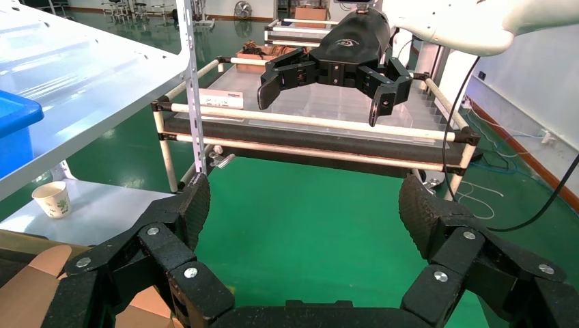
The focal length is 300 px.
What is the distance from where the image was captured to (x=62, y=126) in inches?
14.71

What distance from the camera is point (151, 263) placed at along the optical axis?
104 mm

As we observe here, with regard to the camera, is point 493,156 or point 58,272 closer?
point 58,272

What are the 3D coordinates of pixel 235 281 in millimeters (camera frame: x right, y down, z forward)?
(-94, 197, 511)

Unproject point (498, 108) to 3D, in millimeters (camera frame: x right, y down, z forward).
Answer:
(2071, -588, 2923)

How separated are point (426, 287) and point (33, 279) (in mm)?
524

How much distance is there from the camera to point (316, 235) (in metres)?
0.608

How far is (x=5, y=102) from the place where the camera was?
11.16 inches

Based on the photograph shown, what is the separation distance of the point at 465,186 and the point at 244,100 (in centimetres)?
188.5

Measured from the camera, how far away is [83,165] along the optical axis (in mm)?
2126

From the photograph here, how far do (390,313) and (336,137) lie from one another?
2.947 feet

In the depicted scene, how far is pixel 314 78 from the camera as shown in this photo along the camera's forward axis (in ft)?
1.068

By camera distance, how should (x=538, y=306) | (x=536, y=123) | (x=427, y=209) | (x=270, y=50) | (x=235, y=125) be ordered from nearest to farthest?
(x=538, y=306) < (x=427, y=209) < (x=235, y=125) < (x=270, y=50) < (x=536, y=123)

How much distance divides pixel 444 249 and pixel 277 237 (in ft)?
1.707

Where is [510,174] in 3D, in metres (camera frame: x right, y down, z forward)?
(1.764, 0.056, 2.358)

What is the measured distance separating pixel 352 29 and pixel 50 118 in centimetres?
39.9

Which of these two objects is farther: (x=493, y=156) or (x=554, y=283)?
(x=493, y=156)

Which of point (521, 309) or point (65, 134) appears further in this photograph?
point (65, 134)

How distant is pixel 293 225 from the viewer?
62.6 centimetres

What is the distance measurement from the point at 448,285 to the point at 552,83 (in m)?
3.051

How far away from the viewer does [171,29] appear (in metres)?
4.816

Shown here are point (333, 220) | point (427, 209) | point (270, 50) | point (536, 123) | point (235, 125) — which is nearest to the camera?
point (427, 209)

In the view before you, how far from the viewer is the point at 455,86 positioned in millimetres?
1561
